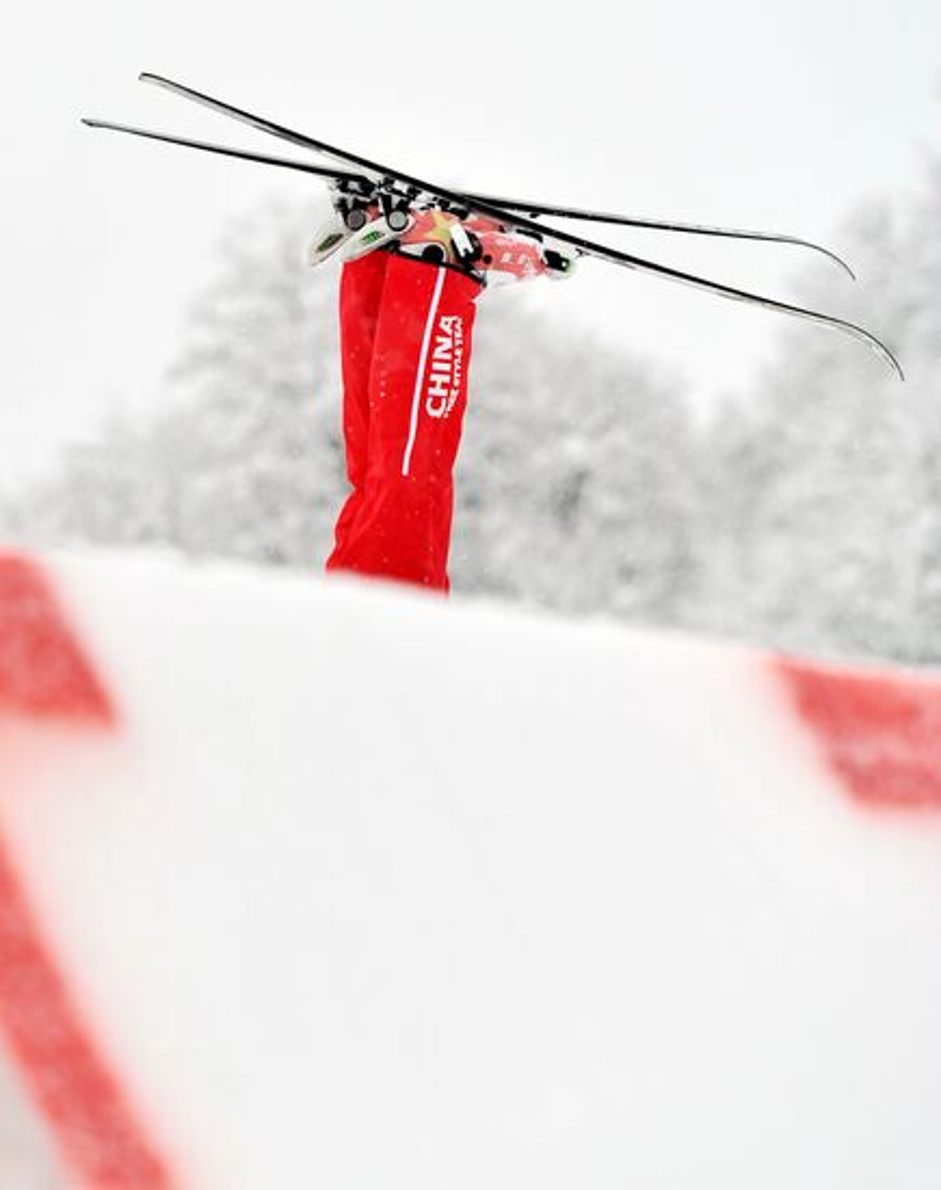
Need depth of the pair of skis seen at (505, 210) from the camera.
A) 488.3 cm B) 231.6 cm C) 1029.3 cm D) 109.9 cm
A)
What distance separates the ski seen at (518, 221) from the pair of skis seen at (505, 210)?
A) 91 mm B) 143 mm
A)
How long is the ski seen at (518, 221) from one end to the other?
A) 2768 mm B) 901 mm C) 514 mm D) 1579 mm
D)
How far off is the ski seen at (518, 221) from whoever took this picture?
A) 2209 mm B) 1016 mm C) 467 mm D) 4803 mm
D)
